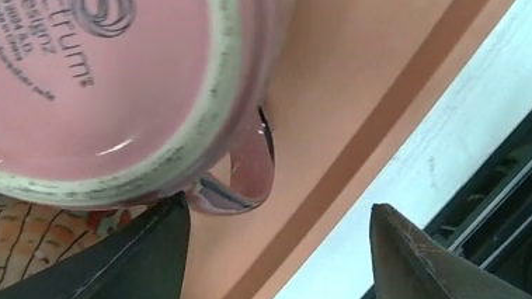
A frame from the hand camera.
- Would the centre of the photo get closer to the pink mug near 61,4 if the pink mug near 61,4 were nudged slightly rightward?
= yes
- If the photo were rotated 180 degrees, which side would the pink mug near 61,4 end up on, left or right?
= right
